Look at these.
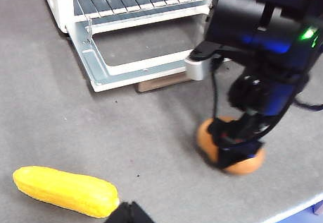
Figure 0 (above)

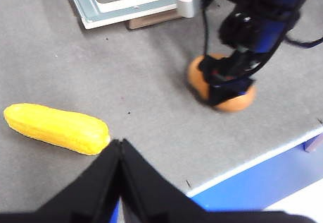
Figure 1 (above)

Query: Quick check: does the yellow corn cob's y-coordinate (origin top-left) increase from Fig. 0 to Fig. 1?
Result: No.
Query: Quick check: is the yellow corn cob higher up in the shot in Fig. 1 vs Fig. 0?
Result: Yes.
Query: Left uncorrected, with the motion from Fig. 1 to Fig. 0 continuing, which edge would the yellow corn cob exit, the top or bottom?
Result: Bottom.
